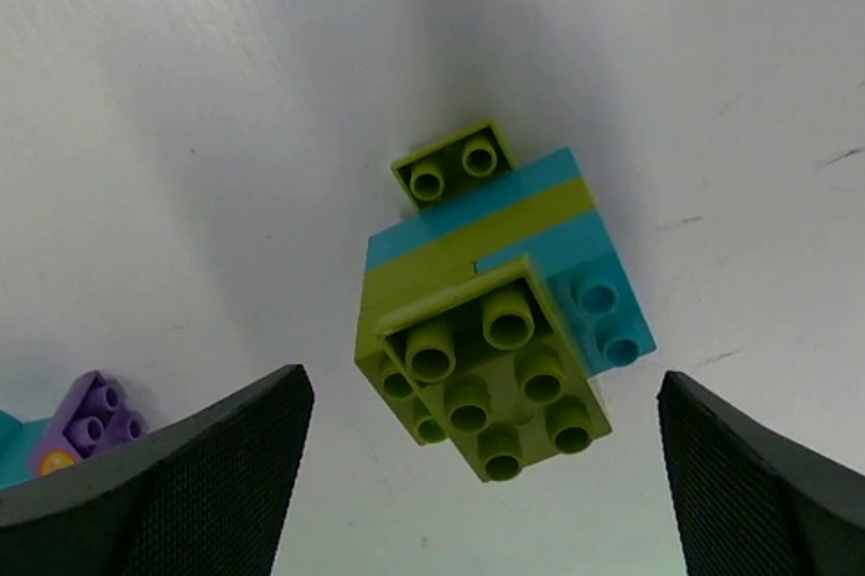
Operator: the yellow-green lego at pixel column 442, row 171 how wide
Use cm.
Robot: 1.7
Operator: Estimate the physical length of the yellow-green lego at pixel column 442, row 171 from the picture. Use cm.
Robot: 3.2
